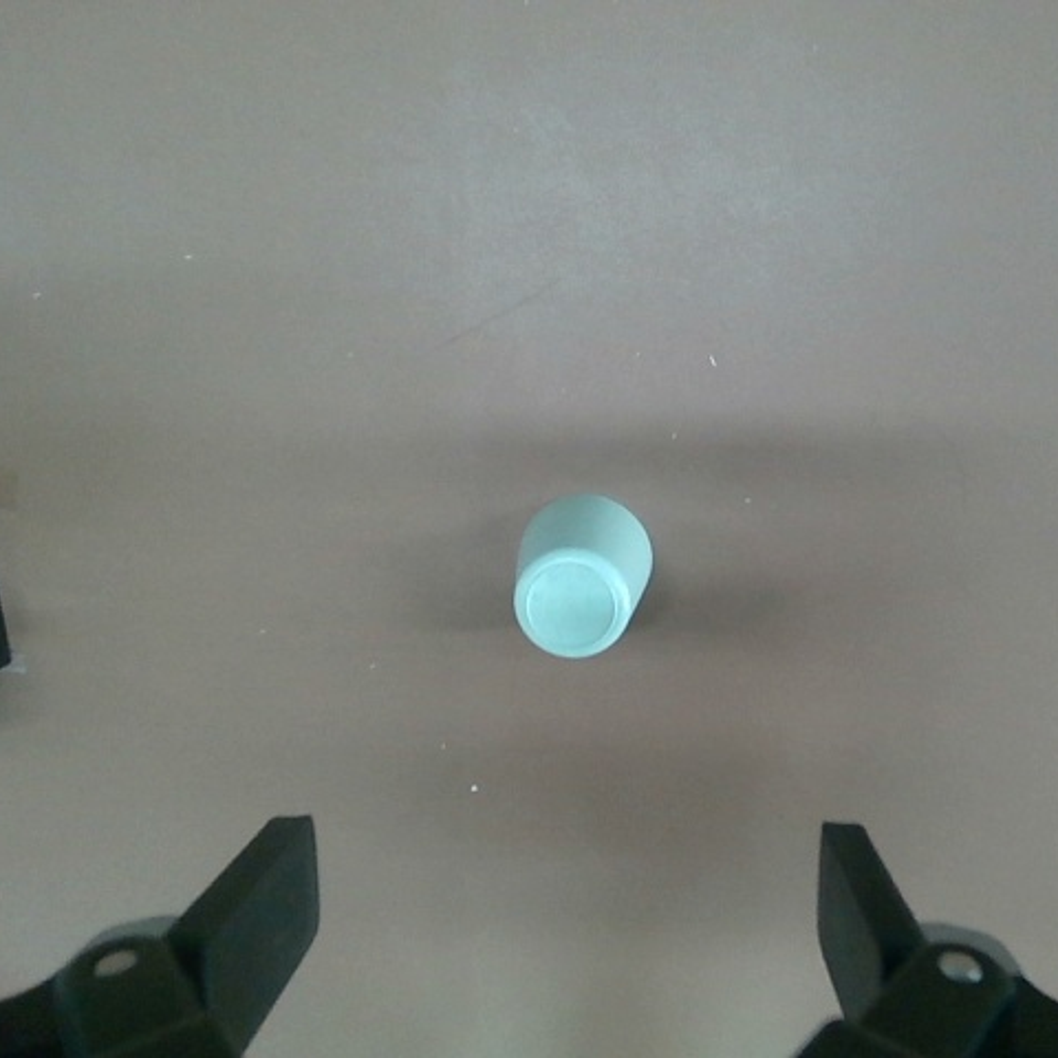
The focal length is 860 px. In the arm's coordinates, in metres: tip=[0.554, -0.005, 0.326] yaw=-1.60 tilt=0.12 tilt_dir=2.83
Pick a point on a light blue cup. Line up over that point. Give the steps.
Light blue cup: at (587, 552)
Going straight down, the gripper lands at: (627, 508)
Offset right in the picture ≈ -0.017 m
Offset up in the picture ≈ -0.006 m
Picture right, in the arm's axes = (cos(yaw), sin(yaw)) = (cos(-1.60), sin(-1.60)) = (-0.029, -1.000)
Picture up, in the arm's axes = (-sin(yaw), cos(yaw)) = (1.000, -0.029)
Move = offset right * picture right + offset up * picture up = -0.017 * (-0.029, -1.000) + (-0.006) * (1.000, -0.029) = (-0.006, 0.017) m
New position = tip + move = (0.554, -0.005) + (-0.006, 0.017) = (0.548, 0.012) m
Distance to move = sqrt((-0.006)^2 + 0.017^2) = 0.018 m
Already lined up (within 0.02 m)? 0.018 < 0.02, so yes
